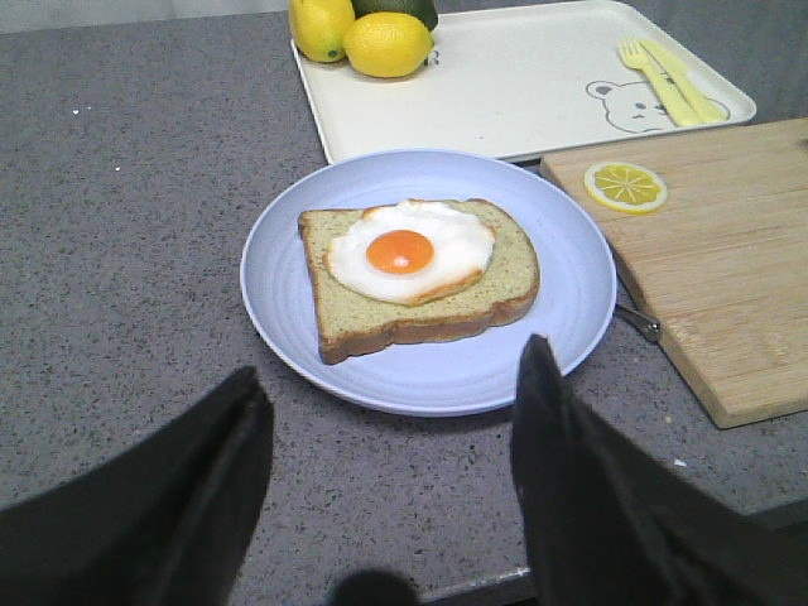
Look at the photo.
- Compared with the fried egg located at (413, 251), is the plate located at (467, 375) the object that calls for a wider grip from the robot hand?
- yes
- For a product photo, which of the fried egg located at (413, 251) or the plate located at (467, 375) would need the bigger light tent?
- the plate
